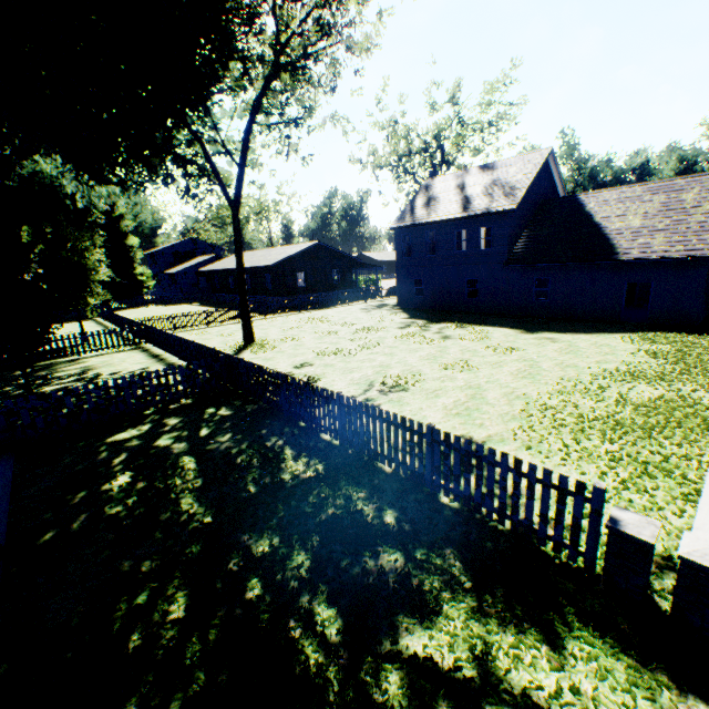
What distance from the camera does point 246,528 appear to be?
18.9 ft

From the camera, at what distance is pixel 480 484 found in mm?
5543

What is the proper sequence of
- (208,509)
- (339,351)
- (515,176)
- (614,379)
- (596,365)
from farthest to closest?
(515,176), (339,351), (596,365), (614,379), (208,509)

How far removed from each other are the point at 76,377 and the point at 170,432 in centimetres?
942

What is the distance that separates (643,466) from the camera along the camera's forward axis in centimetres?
668

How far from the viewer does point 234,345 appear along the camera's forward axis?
20.1 metres

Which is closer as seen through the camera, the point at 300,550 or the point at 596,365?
the point at 300,550

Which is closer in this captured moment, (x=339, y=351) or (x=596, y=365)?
(x=596, y=365)

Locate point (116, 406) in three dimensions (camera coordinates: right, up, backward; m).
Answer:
(-7.82, -1.69, -11.66)

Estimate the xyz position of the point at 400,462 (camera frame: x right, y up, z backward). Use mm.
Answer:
(891, -2094, -6871)

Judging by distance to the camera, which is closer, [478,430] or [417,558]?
[417,558]

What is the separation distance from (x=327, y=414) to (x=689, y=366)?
1239cm

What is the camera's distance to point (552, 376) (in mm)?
12008

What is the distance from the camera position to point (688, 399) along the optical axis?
957 centimetres

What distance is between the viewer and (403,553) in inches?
200

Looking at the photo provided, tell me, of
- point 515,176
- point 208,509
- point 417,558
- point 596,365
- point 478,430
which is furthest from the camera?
point 515,176

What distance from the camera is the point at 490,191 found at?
85.1 feet

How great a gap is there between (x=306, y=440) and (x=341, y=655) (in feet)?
16.6

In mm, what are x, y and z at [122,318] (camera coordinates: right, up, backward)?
(-17861, 2771, -27281)

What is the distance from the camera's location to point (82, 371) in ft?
53.6

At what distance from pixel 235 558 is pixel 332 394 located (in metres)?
3.76

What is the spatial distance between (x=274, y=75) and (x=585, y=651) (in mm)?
19487

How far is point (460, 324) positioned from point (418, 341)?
206 inches
